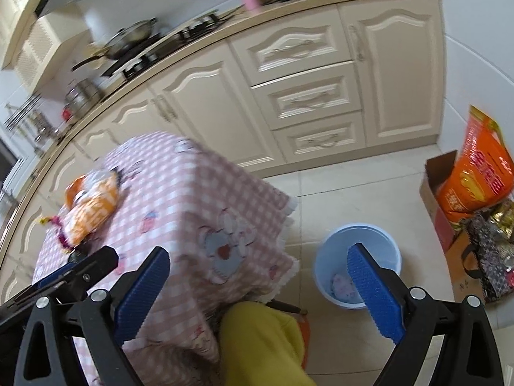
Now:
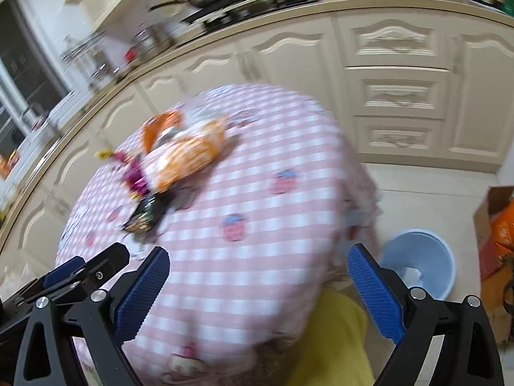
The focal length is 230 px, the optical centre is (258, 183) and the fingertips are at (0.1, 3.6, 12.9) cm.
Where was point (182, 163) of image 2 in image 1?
[85, 220]
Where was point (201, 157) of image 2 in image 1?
[100, 213]
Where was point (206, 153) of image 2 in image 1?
[103, 208]
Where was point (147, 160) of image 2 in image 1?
[65, 223]
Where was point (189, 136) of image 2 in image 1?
[89, 198]
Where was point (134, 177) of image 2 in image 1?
[62, 237]
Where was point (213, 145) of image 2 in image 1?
[108, 201]
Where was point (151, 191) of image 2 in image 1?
[72, 246]
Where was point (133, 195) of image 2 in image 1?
[66, 251]
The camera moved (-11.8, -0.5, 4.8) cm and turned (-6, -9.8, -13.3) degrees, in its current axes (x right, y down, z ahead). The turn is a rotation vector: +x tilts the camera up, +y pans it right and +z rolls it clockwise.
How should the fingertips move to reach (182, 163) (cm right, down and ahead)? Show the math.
Match in image 1: (85, 220)
Lens distortion: too large to triangulate
Estimated depth ≈ 25.3 cm
Right of the camera ≈ -8.7 cm
Down from the camera ≈ -2.3 cm
Offset = (right, down, depth) - fingertips = (-8.7, -2.3, 25.3) - (0.1, 3.6, 12.9) = (-8.8, -5.9, 12.4) cm
Between the fingers? no
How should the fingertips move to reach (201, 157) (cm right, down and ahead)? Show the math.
Match in image 1: (100, 213)
Lens distortion: too large to triangulate
Estimated depth ≈ 27.2 cm
Right of the camera ≈ -6.9 cm
Down from the camera ≈ -3.1 cm
Offset = (right, down, depth) - fingertips = (-6.9, -3.1, 27.2) - (0.1, 3.6, 12.9) = (-7.0, -6.7, 14.3) cm
Between the fingers? no
